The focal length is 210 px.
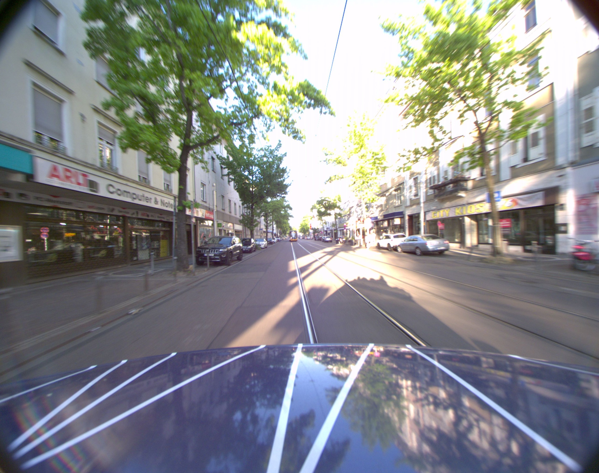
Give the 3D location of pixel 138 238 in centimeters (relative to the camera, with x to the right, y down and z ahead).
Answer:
(-1039, -4, 1347)

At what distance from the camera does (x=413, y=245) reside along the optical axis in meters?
15.2

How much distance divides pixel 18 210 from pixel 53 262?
7.23 feet

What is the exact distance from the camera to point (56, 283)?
8.02 metres

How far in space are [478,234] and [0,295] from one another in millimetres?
25276

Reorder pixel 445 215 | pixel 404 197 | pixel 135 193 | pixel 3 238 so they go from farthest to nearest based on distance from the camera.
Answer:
pixel 404 197 → pixel 445 215 → pixel 135 193 → pixel 3 238

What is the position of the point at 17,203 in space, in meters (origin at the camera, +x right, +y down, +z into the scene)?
(-9.41, -1.18, 6.99)

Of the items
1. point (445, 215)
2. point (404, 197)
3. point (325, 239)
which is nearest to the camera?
point (445, 215)

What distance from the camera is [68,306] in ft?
18.1

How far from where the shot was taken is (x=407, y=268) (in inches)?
382

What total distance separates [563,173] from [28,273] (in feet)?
76.0

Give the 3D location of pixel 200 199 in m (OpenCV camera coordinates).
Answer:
(-10.13, -3.93, 21.27)

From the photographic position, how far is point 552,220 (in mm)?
12618

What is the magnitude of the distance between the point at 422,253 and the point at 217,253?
1311cm

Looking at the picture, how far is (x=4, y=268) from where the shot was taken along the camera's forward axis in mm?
6662

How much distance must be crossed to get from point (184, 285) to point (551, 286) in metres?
11.9

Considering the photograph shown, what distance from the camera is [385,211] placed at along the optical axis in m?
30.9

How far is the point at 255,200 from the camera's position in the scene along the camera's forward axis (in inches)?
1003

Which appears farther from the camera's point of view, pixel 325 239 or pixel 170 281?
pixel 325 239

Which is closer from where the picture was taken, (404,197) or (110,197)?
(110,197)

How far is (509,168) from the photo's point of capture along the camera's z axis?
13299mm

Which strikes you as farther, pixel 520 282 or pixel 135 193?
pixel 135 193

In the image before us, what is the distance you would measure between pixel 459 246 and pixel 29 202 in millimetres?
24528
